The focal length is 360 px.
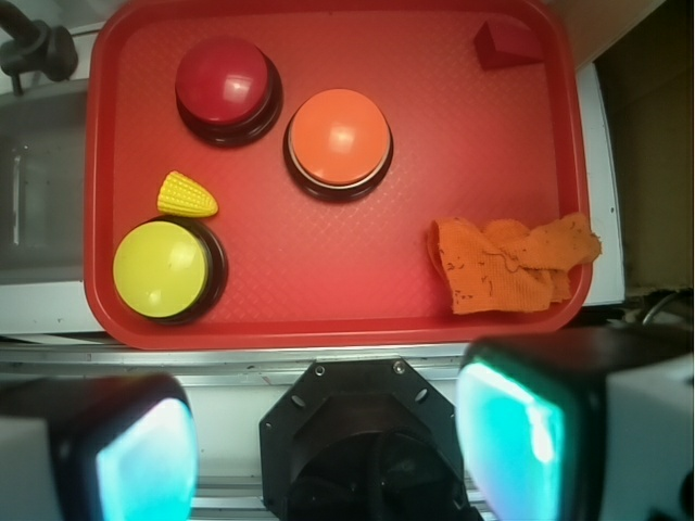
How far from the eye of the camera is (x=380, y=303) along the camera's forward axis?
0.290 meters

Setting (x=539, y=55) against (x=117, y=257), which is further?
(x=539, y=55)

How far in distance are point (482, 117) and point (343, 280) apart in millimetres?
184

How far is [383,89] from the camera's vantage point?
0.982ft

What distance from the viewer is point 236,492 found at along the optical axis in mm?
276

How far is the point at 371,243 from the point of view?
0.292 m

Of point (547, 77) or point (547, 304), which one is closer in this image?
point (547, 304)

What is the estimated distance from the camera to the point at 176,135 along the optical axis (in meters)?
0.292

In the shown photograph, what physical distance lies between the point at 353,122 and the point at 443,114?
0.297 ft

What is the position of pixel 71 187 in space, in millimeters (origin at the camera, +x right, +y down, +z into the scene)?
(-219, -67, 290)

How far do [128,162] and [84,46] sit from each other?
0.407 feet

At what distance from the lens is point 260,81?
0.859 ft

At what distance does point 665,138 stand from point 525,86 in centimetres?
12.5

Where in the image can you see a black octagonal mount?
(353, 424)

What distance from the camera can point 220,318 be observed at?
0.285m

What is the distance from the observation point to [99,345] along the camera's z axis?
28.4 centimetres

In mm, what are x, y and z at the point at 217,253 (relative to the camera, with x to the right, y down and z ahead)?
(-87, -10, 276)
